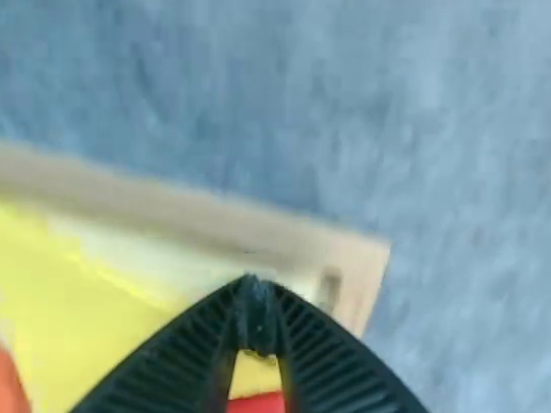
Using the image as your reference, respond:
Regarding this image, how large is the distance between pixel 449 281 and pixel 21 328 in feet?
0.39

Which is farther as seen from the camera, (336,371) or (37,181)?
(37,181)

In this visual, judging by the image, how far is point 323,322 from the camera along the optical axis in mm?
106

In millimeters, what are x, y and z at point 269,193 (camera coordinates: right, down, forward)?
(-2, -3, 127)

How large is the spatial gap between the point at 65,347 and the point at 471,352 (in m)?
0.12

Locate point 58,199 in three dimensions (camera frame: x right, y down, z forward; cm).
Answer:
(-5.9, -0.2, 12.5)

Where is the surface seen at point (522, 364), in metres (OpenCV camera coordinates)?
(0.073, 0.047, 0.139)

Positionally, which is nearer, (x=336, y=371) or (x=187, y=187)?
(x=336, y=371)

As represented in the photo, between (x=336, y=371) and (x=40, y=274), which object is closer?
(x=336, y=371)

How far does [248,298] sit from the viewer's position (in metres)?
0.12

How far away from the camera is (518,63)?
4.76 inches

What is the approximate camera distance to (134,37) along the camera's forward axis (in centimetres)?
11.8

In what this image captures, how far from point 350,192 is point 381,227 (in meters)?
0.01

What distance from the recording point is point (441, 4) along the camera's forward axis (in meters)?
0.12

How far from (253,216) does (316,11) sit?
0.183 ft

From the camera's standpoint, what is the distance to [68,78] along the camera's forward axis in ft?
0.39

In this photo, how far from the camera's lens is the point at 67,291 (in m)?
0.13

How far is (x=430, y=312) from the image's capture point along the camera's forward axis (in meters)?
0.14

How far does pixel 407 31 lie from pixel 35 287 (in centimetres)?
11.9

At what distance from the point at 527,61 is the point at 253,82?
7.1 cm

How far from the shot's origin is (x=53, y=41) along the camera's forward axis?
0.387 feet
